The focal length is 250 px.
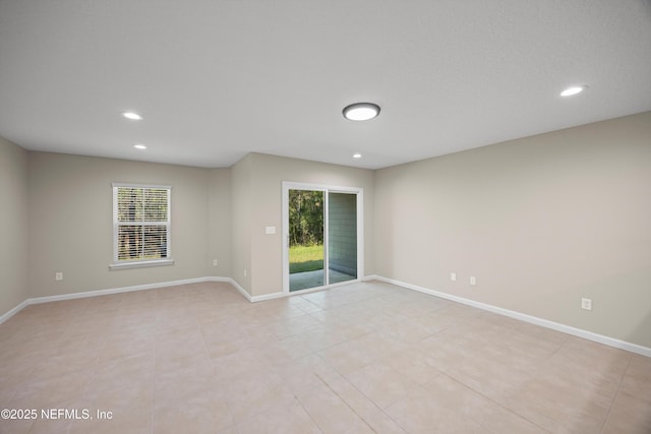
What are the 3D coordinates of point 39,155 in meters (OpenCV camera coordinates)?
(-4.61, -1.00, 3.98)

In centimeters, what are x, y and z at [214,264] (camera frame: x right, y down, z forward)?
(-244, 105, 540)

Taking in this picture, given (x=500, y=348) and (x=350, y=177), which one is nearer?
(x=500, y=348)

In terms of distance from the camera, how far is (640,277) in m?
2.56

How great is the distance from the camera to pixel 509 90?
2109 mm

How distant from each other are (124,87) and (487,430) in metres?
3.69

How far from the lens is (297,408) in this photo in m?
1.83

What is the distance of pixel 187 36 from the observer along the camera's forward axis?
1.45 meters

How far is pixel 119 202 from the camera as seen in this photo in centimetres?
457

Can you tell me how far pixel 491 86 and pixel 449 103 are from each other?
36 centimetres

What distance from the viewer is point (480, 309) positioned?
3.74m

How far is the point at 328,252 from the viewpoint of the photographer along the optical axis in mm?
4910

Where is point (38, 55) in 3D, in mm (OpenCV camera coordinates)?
(-1876, -1056, 1612)

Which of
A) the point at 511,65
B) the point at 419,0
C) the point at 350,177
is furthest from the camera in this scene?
the point at 350,177

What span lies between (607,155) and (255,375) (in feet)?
14.3

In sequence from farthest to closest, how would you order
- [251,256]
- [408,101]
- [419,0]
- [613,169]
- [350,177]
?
[350,177]
[251,256]
[613,169]
[408,101]
[419,0]

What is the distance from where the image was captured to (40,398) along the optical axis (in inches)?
75.0

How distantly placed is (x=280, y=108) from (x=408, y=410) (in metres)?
2.77

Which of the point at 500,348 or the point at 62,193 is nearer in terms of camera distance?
the point at 500,348

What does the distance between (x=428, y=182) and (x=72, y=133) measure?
17.4ft

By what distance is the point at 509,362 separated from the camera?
2.38m

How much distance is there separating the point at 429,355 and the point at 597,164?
9.44ft
